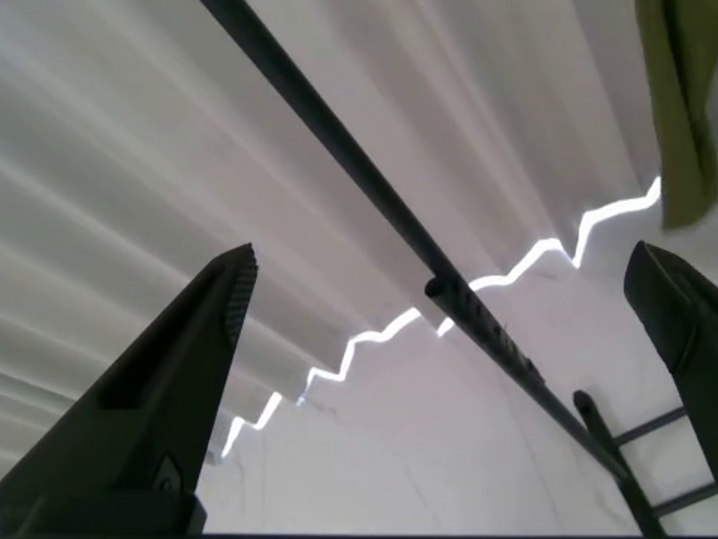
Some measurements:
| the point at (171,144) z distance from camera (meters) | 0.99 |
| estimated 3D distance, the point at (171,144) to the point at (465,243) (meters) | 0.73 |
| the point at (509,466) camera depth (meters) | 1.06 |
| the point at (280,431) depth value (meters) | 1.55 |
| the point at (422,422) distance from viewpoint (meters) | 1.26 |
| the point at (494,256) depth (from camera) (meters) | 1.31 |
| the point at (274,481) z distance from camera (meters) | 1.44 |
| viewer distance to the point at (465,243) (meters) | 1.27 |
